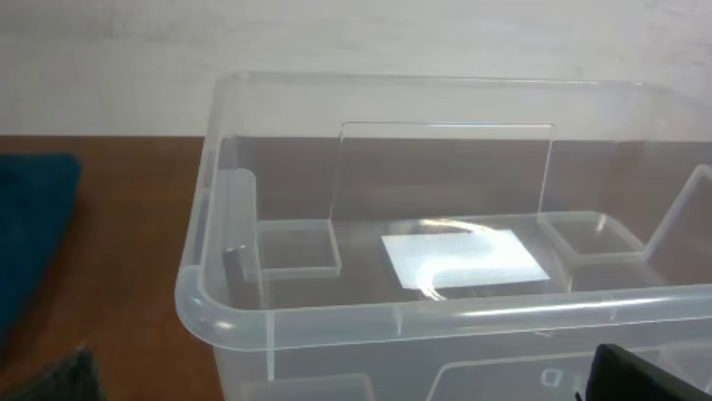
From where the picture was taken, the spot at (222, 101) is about 13.7in away.
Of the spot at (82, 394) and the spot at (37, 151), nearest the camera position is the spot at (82, 394).
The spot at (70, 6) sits 20.1in from the camera.
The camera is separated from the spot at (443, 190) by 18.1in.
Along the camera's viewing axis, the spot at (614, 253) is 17.5in out.
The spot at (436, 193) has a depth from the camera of 18.1in.
